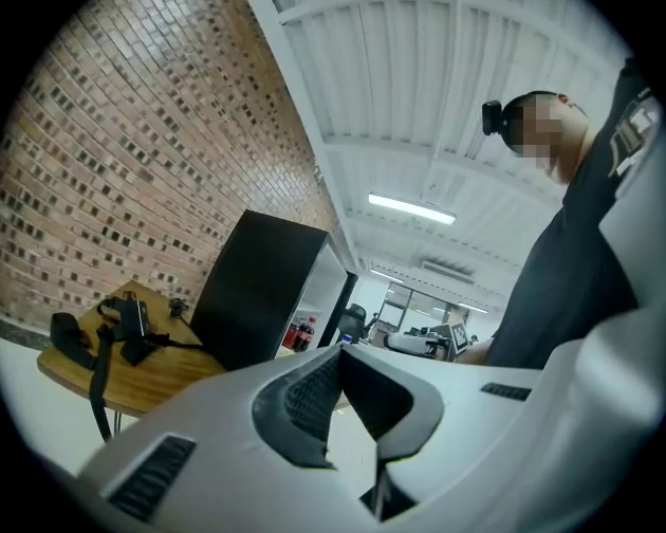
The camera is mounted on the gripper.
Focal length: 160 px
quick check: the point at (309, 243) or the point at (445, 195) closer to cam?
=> The point at (309, 243)
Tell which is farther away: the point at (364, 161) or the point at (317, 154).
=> The point at (364, 161)
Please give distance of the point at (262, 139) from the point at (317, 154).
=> 0.87 metres
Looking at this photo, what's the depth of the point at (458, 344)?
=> 0.27 metres
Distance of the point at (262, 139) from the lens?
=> 1.05 metres
